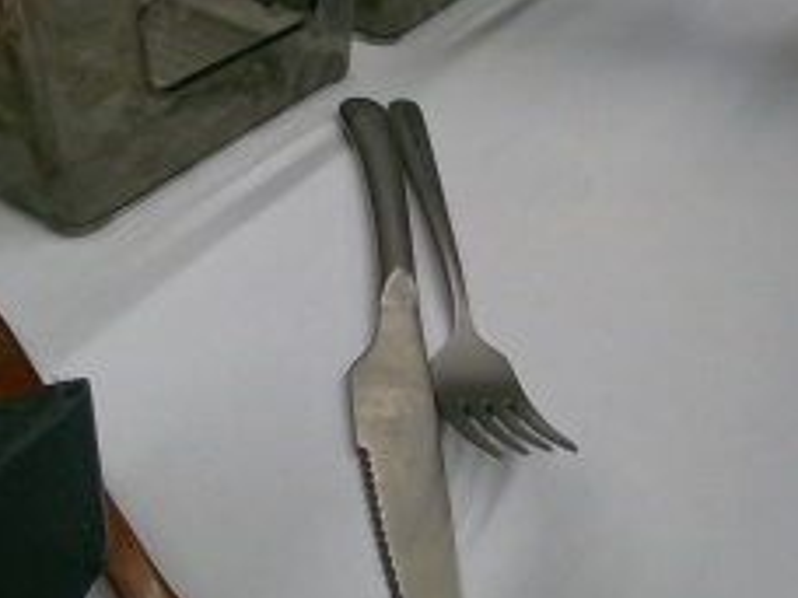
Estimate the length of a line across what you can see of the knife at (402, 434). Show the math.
True span ≈ 1.9 cm
Edges: (359, 440), (439, 430)
Span in pixels = √((439 − 359)² + (440 − 430)²) = 81 px
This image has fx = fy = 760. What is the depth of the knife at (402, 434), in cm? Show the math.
Distance from the camera = focal length × true span ÷ span in pixels = 760 × 1.9 ÷ 81 = 17.8 cm
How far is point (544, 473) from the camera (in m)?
0.185
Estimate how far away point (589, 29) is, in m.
0.380
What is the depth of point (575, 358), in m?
0.215
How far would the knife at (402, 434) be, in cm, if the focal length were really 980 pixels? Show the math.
Distance from the camera = focal length × true span ÷ span in pixels = 980 × 1.9 ÷ 81 = 23.0 cm
